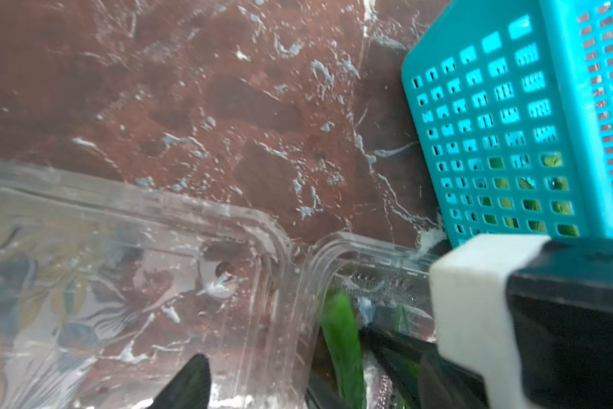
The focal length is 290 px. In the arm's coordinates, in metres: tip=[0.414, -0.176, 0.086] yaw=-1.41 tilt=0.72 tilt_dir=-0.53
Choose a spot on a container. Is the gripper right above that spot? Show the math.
Container: at (68, 280)
Where the gripper would land: (250, 309)
Gap right in the picture ≈ -0.077 m
Gap up in the picture ≈ 0.021 m
Picture right, in the arm's axes = (cos(yaw), sin(yaw)) = (cos(-1.41), sin(-1.41)) = (0.160, -0.987)
Picture up, in the arm's axes = (-sin(yaw), cos(yaw)) = (0.987, 0.160)
Move = gap right · picture right + gap up · picture up = -0.077 · (0.160, -0.987) + 0.021 · (0.987, 0.160) = (0.008, 0.079) m
Goal = tip + move = (0.414, -0.176) + (0.008, 0.079) = (0.422, -0.097) m
Length of the move = √(0.008² + 0.079²) = 0.079 m
Lined up (within 0.02 m)? 0.079 ≥ 0.02, so no
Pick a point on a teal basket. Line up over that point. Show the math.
Teal basket: at (566, 74)
Where the gripper would land: (250, 309)
Gap right in the picture ≈ 0.074 m
Gap up in the picture ≈ 0.090 m
Picture right, in the arm's axes = (cos(yaw), sin(yaw)) = (cos(-1.41), sin(-1.41)) = (0.160, -0.987)
Picture up, in the arm's axes = (-sin(yaw), cos(yaw)) = (0.987, 0.160)
Move = gap right · picture right + gap up · picture up = 0.074 · (0.160, -0.987) + 0.090 · (0.987, 0.160) = (0.101, -0.059) m
Goal = tip + move = (0.414, -0.176) + (0.101, -0.059) = (0.515, -0.235) m
Length of the move = √(0.101² + (-0.059)²) = 0.117 m
Lined up to begin with (within 0.02 m)? 0.117 ≥ 0.02, so no
